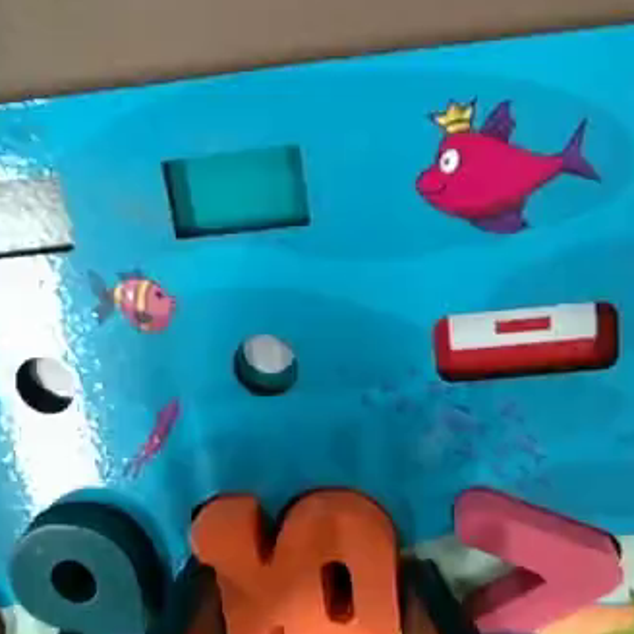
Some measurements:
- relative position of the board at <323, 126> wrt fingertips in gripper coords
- 1 mm to the right, 91 mm up and 12 mm back.
